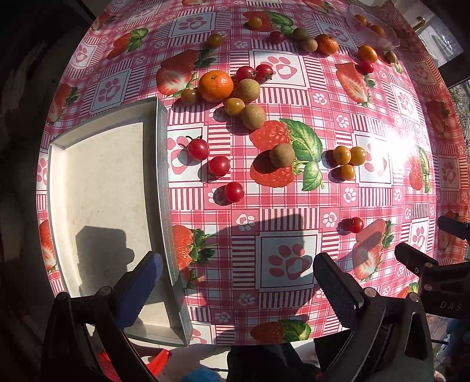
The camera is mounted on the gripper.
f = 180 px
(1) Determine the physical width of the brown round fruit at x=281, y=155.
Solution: Just about 1.0 inches.
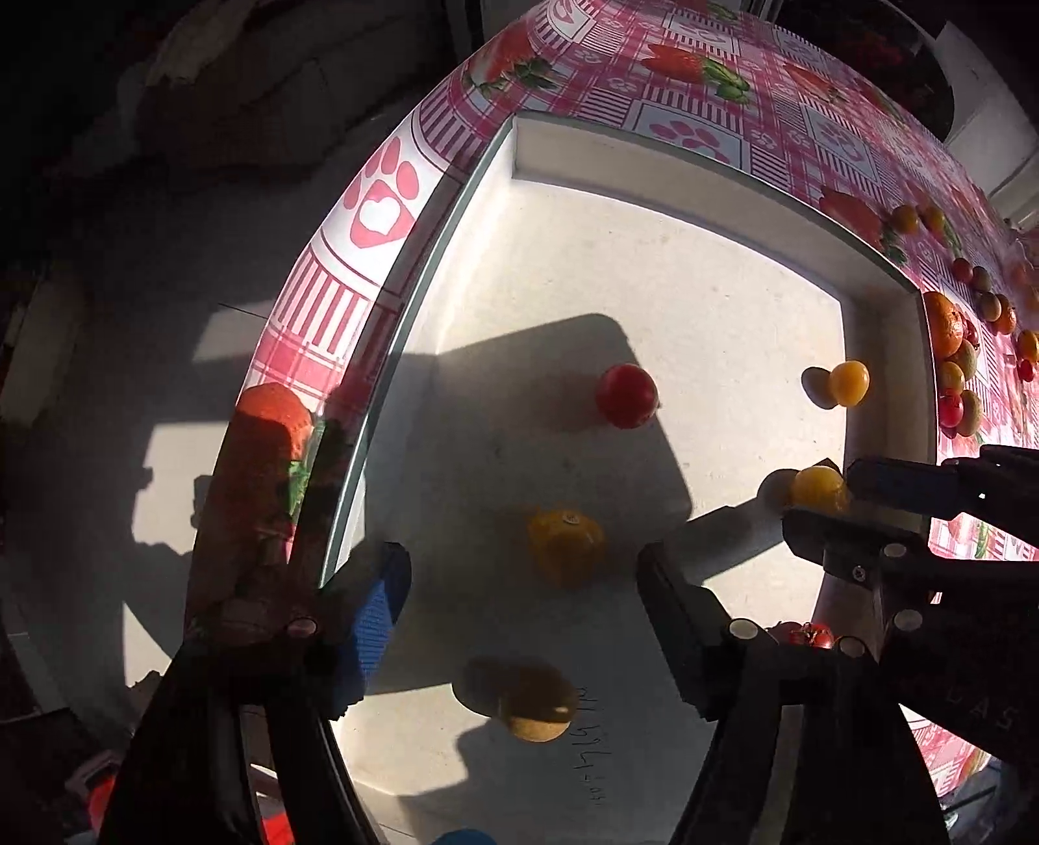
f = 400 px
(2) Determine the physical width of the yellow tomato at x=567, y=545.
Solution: Just about 0.9 inches.
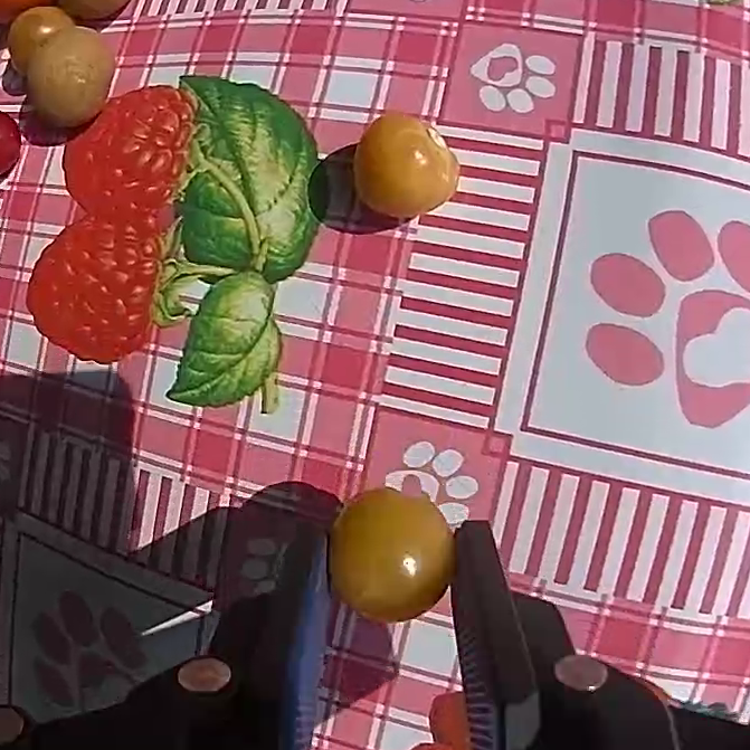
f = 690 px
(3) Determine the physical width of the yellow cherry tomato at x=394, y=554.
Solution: Just about 0.8 inches.
